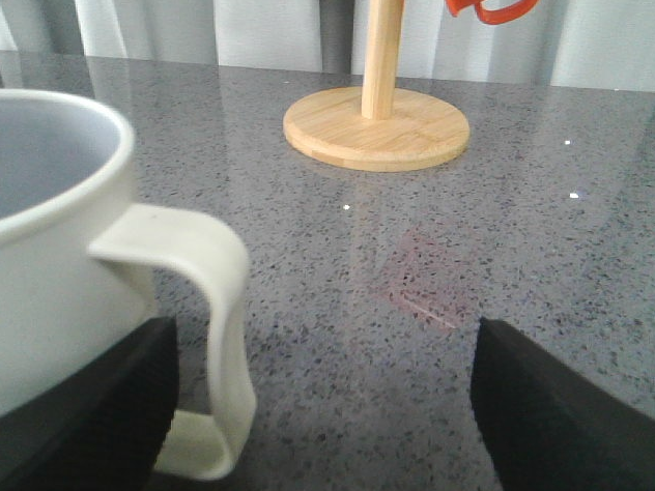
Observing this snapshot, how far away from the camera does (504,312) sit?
0.216 metres

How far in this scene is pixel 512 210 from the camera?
285 millimetres

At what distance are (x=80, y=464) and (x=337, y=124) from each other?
295 mm

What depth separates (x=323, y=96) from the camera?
0.396m

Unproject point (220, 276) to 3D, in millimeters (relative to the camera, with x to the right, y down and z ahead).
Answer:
(-22, 6, 104)

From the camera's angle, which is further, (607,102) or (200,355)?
(607,102)

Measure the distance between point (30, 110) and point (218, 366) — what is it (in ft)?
0.294

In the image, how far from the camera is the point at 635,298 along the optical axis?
0.743 ft

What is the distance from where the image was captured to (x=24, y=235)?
88mm

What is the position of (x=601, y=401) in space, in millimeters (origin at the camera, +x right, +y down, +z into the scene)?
(41, 23, 78)

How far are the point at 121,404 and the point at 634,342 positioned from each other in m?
0.192

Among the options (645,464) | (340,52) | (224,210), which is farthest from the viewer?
(340,52)

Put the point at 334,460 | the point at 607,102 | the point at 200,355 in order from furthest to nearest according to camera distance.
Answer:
the point at 607,102
the point at 200,355
the point at 334,460

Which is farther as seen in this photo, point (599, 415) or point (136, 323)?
point (136, 323)

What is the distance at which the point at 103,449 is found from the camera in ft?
0.298

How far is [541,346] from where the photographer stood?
0.095m

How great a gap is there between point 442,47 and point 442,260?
0.944 feet

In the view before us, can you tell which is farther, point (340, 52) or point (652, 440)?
point (340, 52)

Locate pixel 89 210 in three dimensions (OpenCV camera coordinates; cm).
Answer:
(-4.6, -0.7, 9.8)

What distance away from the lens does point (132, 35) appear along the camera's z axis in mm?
500

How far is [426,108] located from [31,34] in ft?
1.384

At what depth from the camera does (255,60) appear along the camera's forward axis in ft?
1.632

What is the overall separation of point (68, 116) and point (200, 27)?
412mm
